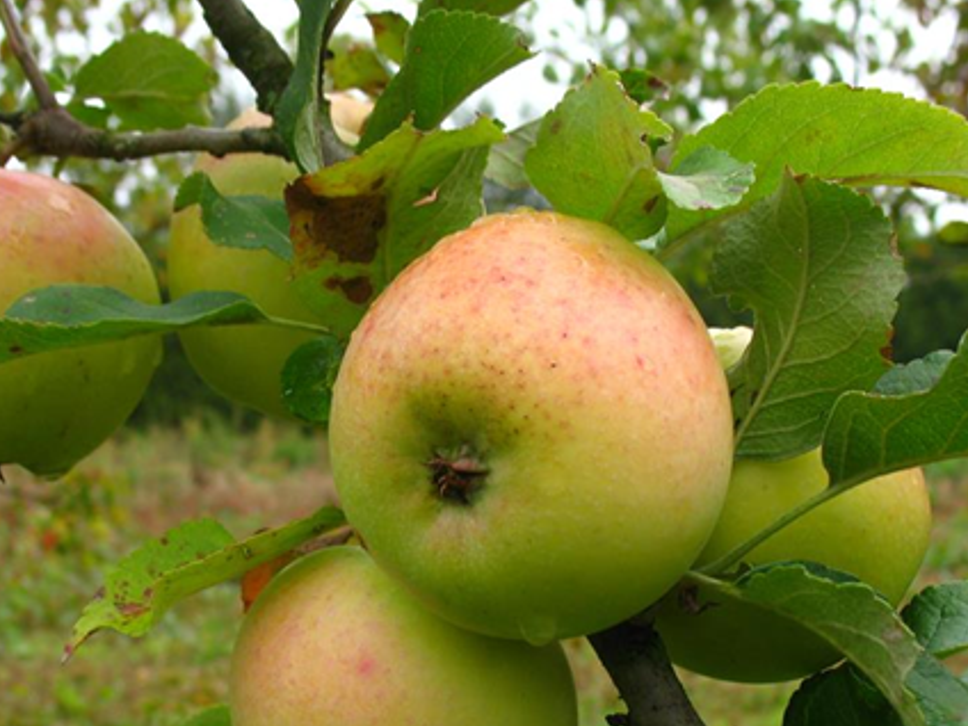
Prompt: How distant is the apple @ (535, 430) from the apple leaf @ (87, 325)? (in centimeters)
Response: approximately 9.4 cm

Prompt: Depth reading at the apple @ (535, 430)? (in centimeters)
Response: approximately 40.0 cm

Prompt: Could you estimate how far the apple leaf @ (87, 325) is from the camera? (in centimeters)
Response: approximately 44.2 cm

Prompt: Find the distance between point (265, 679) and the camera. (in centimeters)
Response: approximately 45.5 cm

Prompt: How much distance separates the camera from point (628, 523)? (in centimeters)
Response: approximately 39.9 cm

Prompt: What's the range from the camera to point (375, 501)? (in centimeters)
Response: approximately 41.8 cm

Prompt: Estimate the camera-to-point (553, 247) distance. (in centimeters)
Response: approximately 41.1 cm

